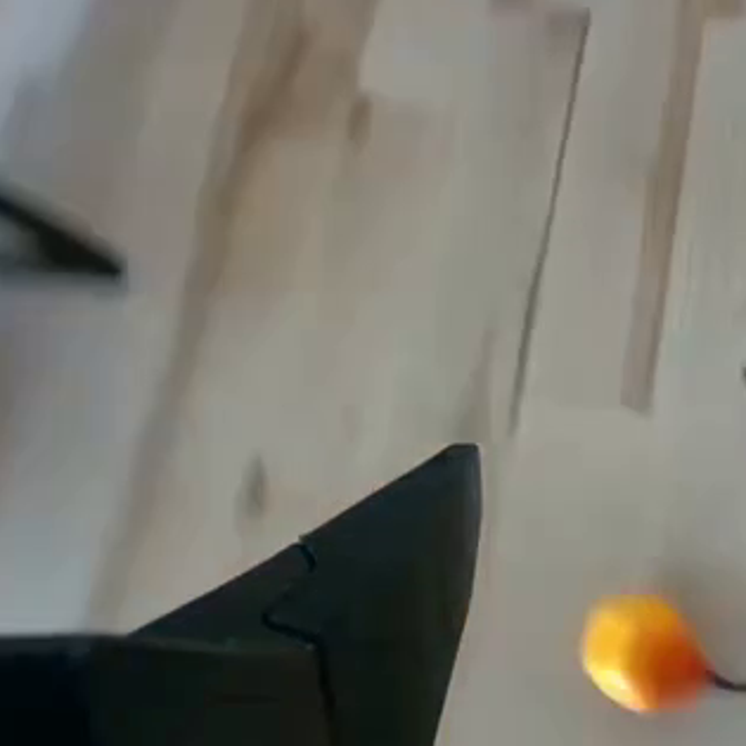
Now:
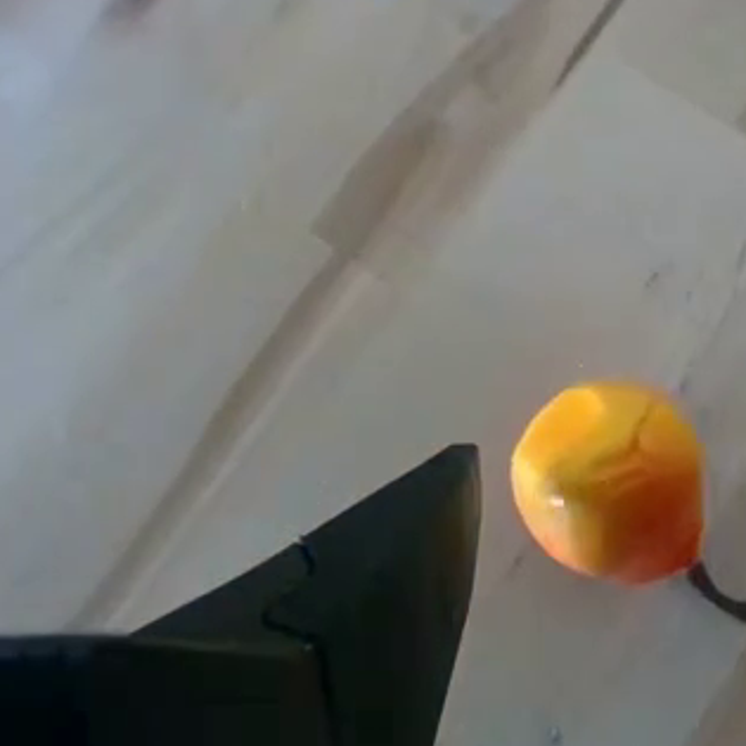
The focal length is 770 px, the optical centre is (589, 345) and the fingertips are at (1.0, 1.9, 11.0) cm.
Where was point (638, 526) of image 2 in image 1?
[667, 677]
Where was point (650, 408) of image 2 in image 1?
[641, 607]
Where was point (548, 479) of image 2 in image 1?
[608, 670]
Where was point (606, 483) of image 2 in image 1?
[637, 660]
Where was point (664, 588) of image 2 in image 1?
[701, 696]
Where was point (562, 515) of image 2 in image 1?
[623, 687]
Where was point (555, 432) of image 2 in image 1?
[598, 644]
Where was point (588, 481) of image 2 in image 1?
[629, 663]
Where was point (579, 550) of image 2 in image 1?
[640, 701]
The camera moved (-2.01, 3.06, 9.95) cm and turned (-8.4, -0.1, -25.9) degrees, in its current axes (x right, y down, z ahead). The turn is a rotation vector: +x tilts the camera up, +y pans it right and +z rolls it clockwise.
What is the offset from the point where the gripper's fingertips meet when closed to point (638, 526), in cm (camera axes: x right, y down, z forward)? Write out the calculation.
Same point in image 1: (667, 677)
Lens distortion: small
With the camera's turn undone = (667, 677) rotated by (8.4, 0.1, 25.9) degrees = (544, 555)
Parallax in x = 544 - 638 = -94 px
Pixels from centre = 544 - 589 = -45 px
Depth = (focal length × move right - pixels from centre × move ahead) / parallax = (770 × (-2.01) - (-45) × 9.95) / (-94) = (-1547.7 - (-447.75)) / (-94) = -1099.95 / (-94) = 11.7 cm
Right of the camera = (x - centre x) × depth / focal length = (638 - 589) × 11.7 / 770 = 0.7 cm
Down from the camera = (y - centre y) × depth / focal length = (526 - 345) × 11.7 / 770 = 2.8 cm
From the fingertips = (right, down, depth) - fingertips = (0.7, 2.8, 11.7) - (1.0, 1.9, 11.0) = (-0.3, 0.9, 0.7) cm
Between the fingers? maybe
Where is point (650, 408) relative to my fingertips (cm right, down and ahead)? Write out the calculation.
Same point in image 1: (641, 607)
Lens distortion: small
With the camera's turn undone = (641, 607) rotated by (8.4, 0.1, 25.9) degrees = (550, 487)
Parallax in x = 550 - 650 = -100 px
Pixels from centre = 550 - 589 = -39 px
Depth = (focal length × move right - pixels from centre × move ahead) / parallax = (770 × (-2.01) - (-39) × 9.95) / (-100) = (-1547.7 - (-388.05)) / (-100) = -1159.65 / (-100) = 11.6 cm
Right of the camera = (x - centre x) × depth / focal length = (650 - 589) × 11.6 / 770 = 0.9 cm
Down from the camera = (y - centre y) × depth / focal length = (408 - 345) × 11.6 / 770 = 0.9 cm
From the fingertips = (right, down, depth) - fingertips = (0.9, 0.9, 11.6) - (1.0, 1.9, 11.0) = (-0.1, -1.0, 0.6) cm
Between the fingers? maybe
